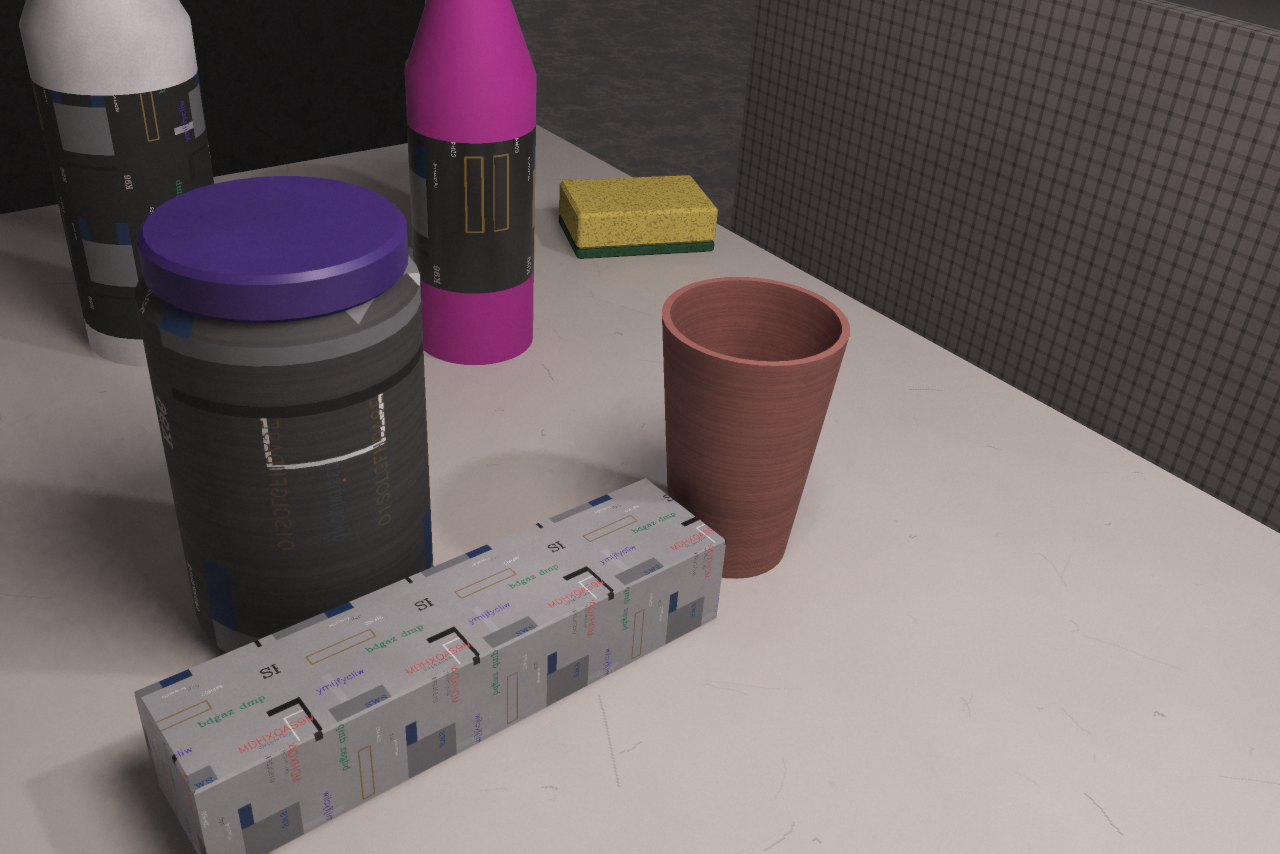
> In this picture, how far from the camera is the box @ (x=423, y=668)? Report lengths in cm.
about 35.8 cm
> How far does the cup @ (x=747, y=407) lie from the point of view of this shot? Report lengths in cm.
about 40.9 cm
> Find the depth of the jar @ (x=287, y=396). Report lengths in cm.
about 34.1 cm
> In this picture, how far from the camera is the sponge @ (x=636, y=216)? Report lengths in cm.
about 69.4 cm
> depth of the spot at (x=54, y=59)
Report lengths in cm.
about 48.9 cm
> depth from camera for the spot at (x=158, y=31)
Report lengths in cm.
about 49.8 cm
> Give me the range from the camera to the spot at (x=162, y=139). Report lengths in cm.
about 51.7 cm
